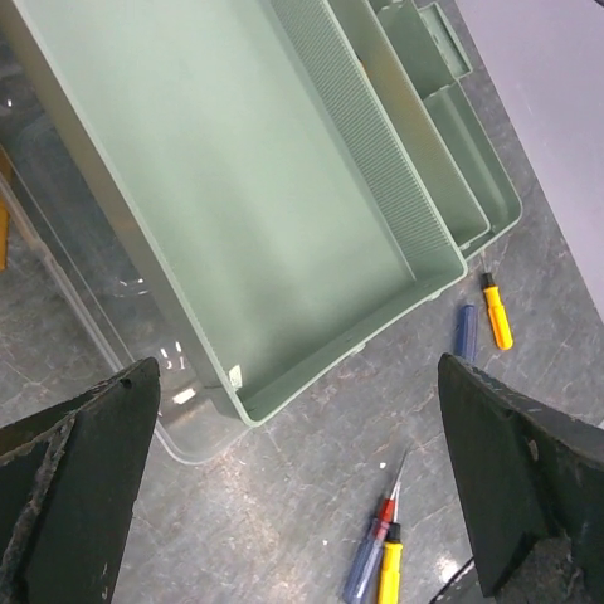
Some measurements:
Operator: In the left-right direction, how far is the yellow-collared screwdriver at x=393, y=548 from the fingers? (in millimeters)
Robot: Right: 90 mm
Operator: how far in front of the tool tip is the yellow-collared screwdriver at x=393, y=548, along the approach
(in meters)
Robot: Approximately 0.05 m
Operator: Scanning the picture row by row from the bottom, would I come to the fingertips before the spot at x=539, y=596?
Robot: No
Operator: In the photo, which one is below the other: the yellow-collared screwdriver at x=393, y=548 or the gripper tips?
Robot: The yellow-collared screwdriver at x=393, y=548
